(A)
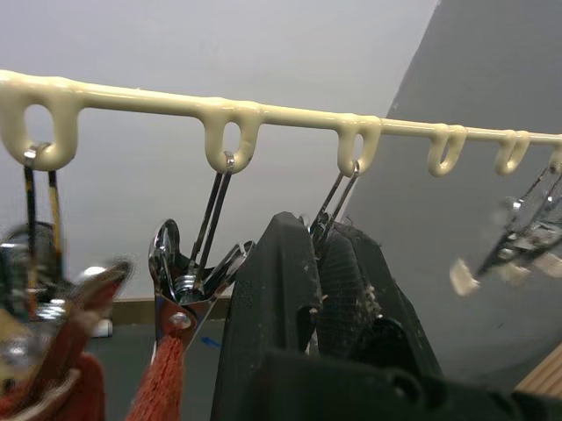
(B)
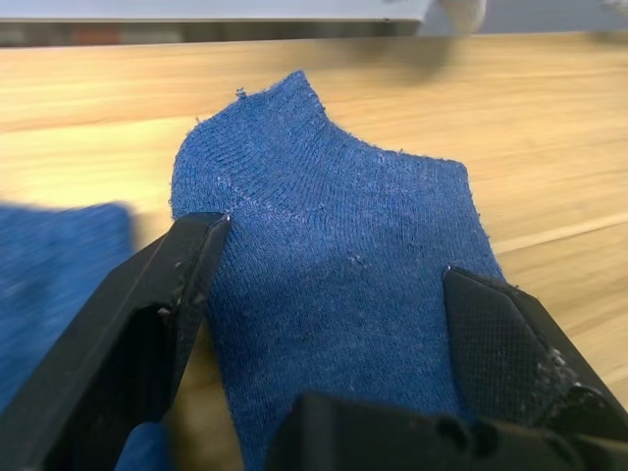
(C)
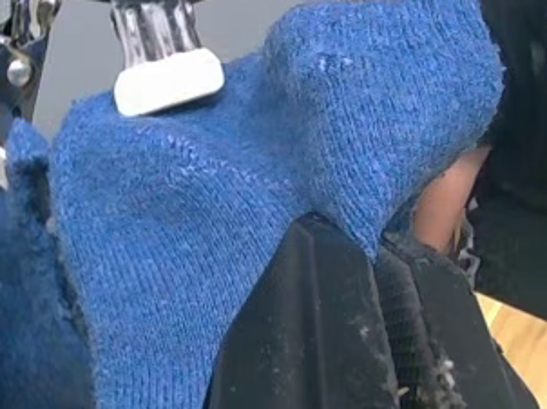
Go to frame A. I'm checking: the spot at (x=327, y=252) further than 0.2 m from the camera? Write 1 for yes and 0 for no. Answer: 0
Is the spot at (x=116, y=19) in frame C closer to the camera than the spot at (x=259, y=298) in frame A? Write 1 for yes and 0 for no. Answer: 0
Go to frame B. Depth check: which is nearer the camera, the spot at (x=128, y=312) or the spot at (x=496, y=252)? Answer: The spot at (x=128, y=312)
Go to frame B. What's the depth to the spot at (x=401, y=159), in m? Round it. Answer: 0.13 m
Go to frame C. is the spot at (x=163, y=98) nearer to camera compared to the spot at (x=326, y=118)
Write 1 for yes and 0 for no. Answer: 0
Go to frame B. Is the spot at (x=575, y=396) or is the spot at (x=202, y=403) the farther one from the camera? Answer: The spot at (x=202, y=403)
